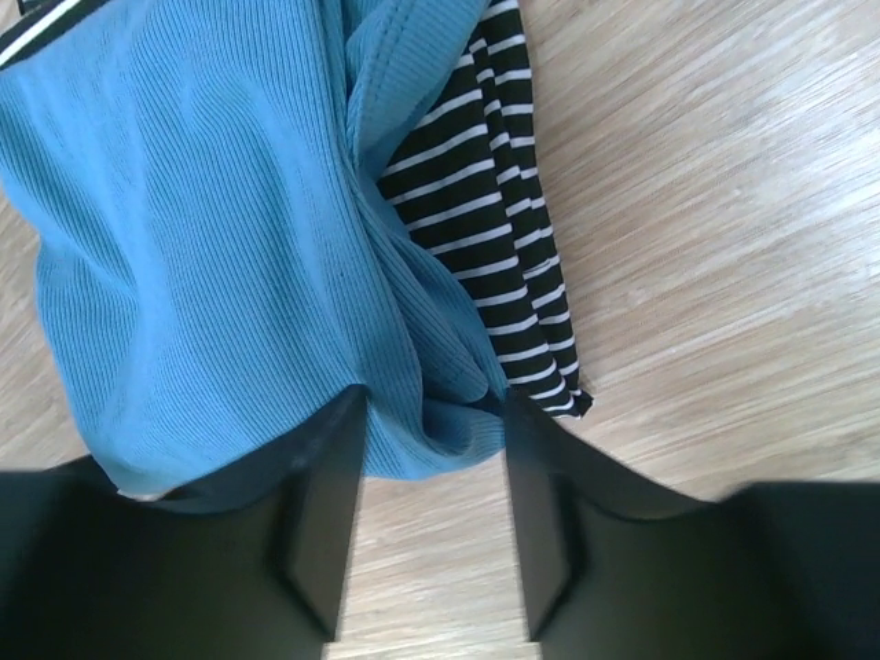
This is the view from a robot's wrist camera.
What lateral correction lines the TCP up with the ribbed teal cloth at (x=197, y=147) (millimetres)? Format: JSON Positive means right.
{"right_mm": -64}

The ribbed teal cloth at (x=197, y=147): still ahead of the fingertips after they advance 20 mm in the direction they face? Format: JSON
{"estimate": true}

